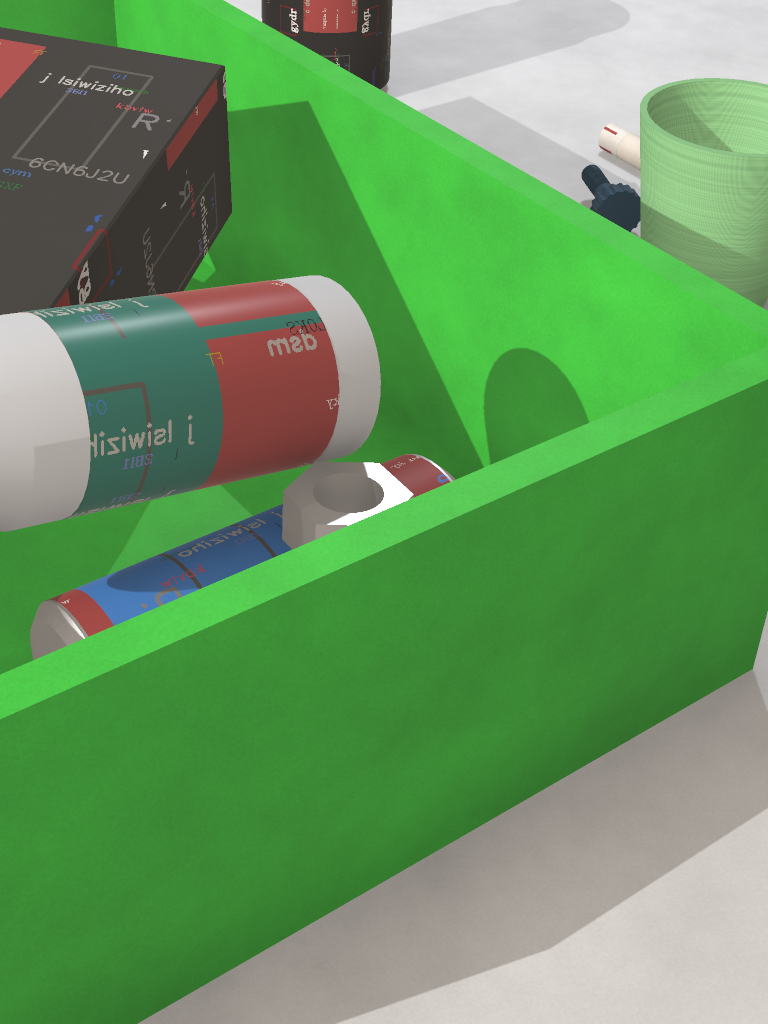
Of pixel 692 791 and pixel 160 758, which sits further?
pixel 692 791

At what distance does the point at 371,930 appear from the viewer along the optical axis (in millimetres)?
397

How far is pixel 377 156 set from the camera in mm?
532

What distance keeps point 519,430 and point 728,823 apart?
0.16m

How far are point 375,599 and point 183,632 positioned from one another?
51 mm

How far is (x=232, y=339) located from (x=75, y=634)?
9.0 cm

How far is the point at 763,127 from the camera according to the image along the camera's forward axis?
0.66 metres

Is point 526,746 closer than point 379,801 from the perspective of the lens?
No

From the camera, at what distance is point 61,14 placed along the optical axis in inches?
25.34

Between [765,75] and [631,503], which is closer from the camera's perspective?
[631,503]

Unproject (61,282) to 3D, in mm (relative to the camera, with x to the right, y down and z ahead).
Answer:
(-94, -67, 437)

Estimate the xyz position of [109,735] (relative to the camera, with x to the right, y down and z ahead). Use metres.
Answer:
(-0.057, 0.046, 0.310)

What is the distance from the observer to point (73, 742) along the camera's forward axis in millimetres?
304

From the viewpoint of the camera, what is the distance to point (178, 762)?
12.93 inches

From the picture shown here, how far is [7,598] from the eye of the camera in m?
0.49

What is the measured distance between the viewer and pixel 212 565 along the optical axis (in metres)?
0.42

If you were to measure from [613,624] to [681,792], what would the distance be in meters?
0.06
